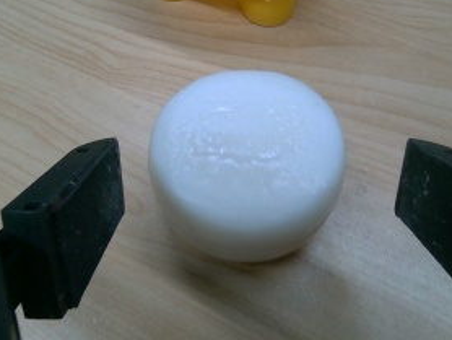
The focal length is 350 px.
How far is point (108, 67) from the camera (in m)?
0.18
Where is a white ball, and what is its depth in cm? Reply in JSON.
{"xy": [249, 163], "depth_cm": 10.6}
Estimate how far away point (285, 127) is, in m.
0.11
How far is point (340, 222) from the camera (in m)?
0.13
